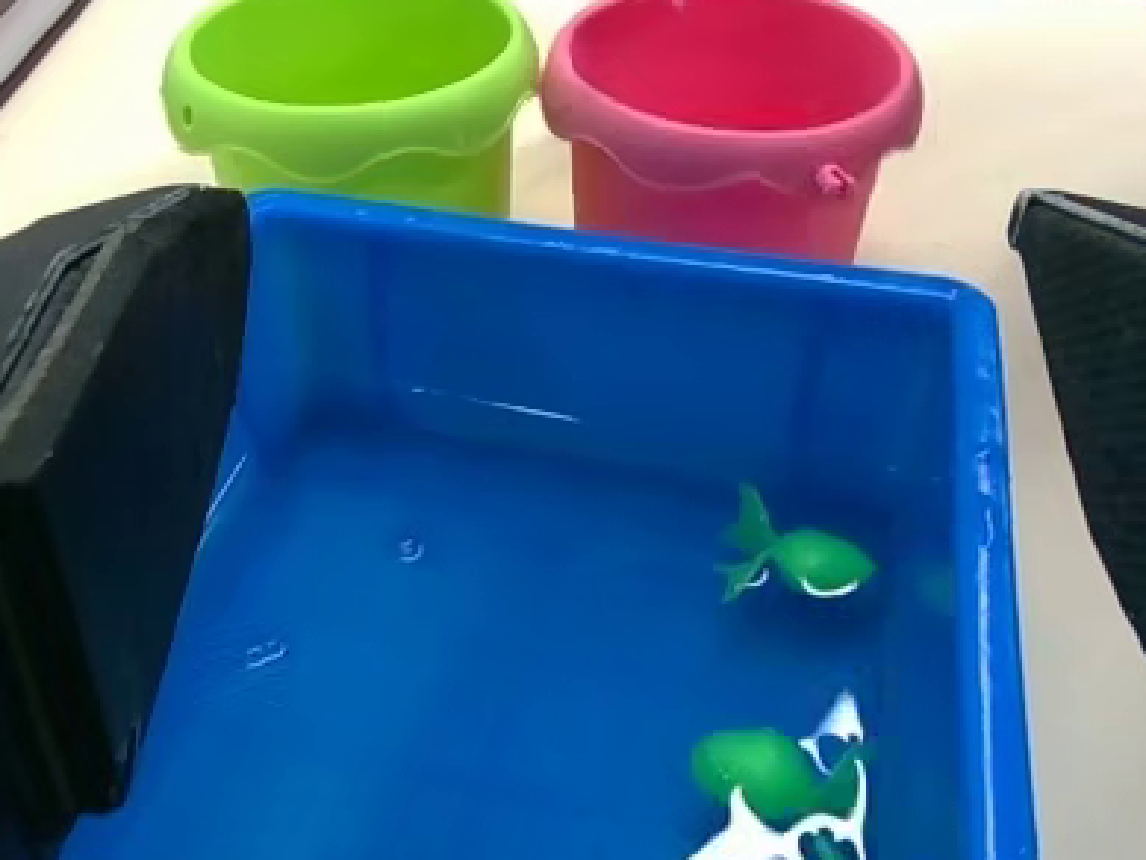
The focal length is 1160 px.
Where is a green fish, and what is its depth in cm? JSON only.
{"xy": [785, 787], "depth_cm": 23.4}
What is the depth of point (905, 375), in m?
0.286
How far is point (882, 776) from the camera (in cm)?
23.3
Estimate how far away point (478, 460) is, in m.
0.328
